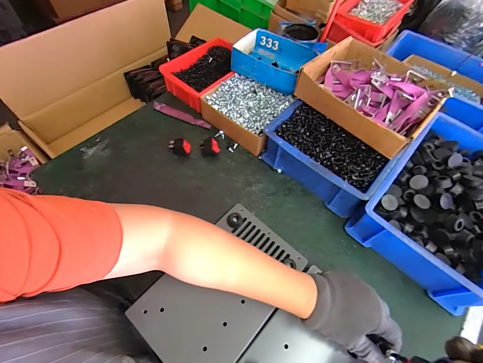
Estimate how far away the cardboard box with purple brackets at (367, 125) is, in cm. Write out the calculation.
Endpoints: (310, 60), (419, 133)
Actual size ≈ 24.1 cm
Size in the image = √((419 − 310)² + (133 − 60)²) = 131 px
Focal length ≈ 250 px
Depth = focal length × actual size / size in the image = 250 × 24.1 / 131 = 46.0 cm
